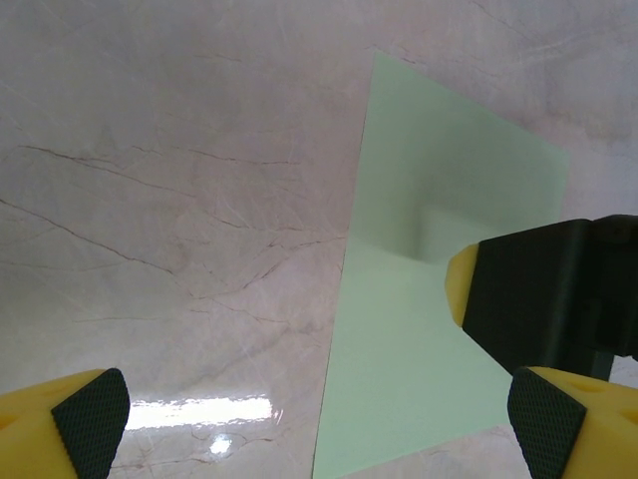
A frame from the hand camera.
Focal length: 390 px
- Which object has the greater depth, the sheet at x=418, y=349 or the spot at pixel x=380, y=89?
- the sheet at x=418, y=349
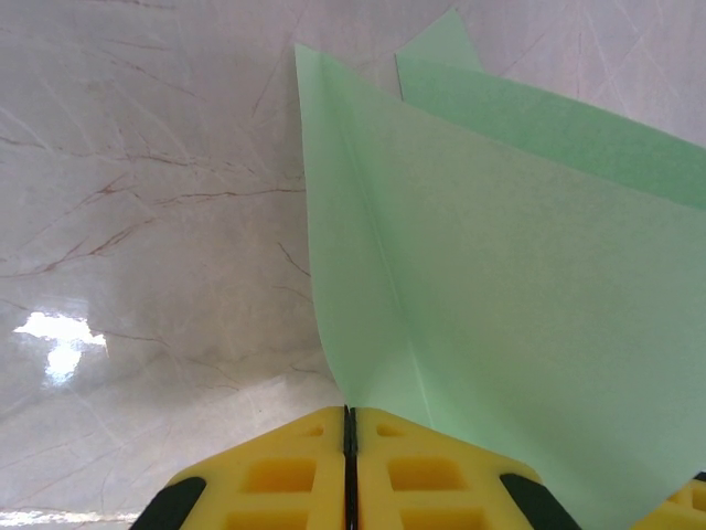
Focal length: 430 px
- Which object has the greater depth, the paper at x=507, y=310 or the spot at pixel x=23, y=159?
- the paper at x=507, y=310
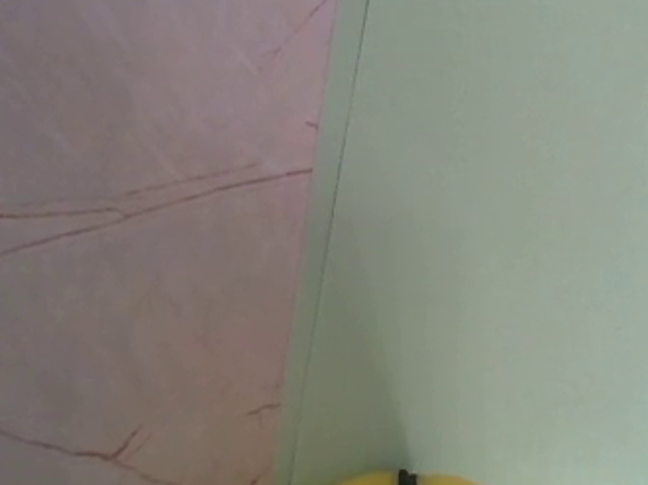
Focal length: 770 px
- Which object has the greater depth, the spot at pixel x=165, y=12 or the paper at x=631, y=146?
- the paper at x=631, y=146
